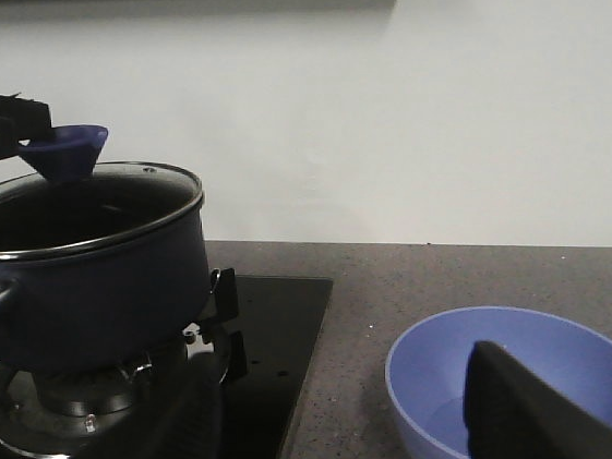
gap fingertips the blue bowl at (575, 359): 28.1 cm
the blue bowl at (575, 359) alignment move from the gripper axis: 15.2 cm right / 12.5 cm down
